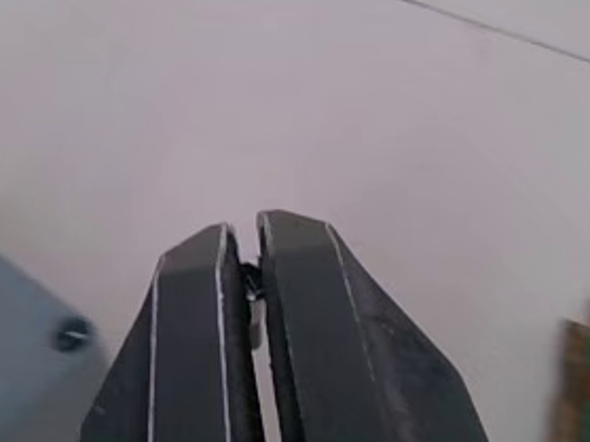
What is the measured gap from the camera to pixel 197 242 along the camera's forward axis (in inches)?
3.72

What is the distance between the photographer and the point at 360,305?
76 mm

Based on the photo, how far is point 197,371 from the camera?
71 mm

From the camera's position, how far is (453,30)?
27.8cm

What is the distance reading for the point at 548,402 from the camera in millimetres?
183

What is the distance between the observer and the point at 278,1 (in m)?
0.285

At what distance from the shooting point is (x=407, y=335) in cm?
7.5

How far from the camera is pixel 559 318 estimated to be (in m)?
0.198

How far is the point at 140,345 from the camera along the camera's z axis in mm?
75
